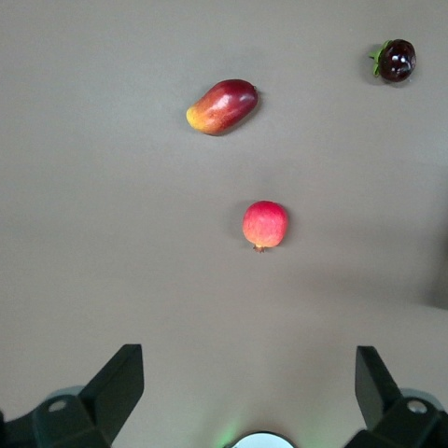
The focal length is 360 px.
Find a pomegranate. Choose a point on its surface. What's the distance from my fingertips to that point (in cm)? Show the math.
Where the fingertips would meet: pixel (249, 364), depth ≈ 16.4 cm
Pomegranate: pixel (266, 224), depth ≈ 58.7 cm
Ahead = object depth − fingertip depth = 58.7 − 16.4 = 42.3 cm
Right of the fingertips ≈ 0.2 cm
Down from the fingertips ≈ -6.8 cm
Distance = √(ahead² + right² + down²) = √(42.3² + 0.2² + (-6.8)²) = 42.8 cm
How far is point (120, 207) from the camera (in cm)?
67.4
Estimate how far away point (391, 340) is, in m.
0.68
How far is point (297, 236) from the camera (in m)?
0.66
